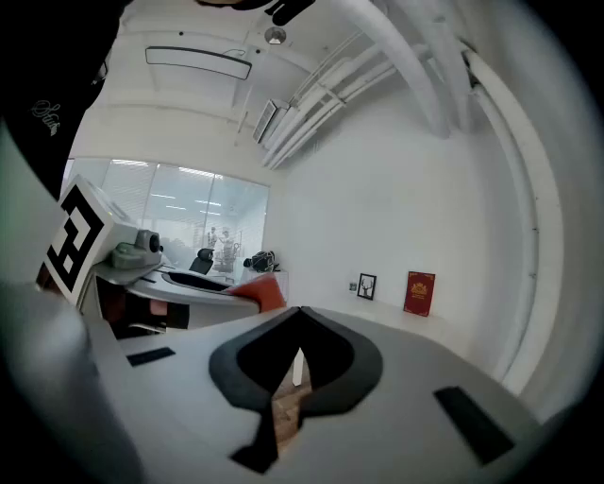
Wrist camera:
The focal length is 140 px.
What's the difference between how far the point at column 210, row 202 is and how far the point at column 316, row 106 is from the camera? I need it in m. -> 0.7 m.
I need the actual distance from the point at column 267, row 168 to the point at column 200, row 186, not the on-screen one. I need it in m. -> 1.3 m.
depth from camera for the point at column 267, row 168
I need it in m. -> 2.7 m.
what depth is the point at column 200, row 186 at
I need it in m. -> 2.1 m.
Please tell me the depth of the point at column 277, row 216 as seen from the camera. I need it in m. -> 2.8 m.
Find the distance between the point at column 299, row 228 and the camera. I need it in m. -> 2.1 m.
Guess how far the point at column 214, row 223 is from the lens. I need it in m. -> 2.3 m.
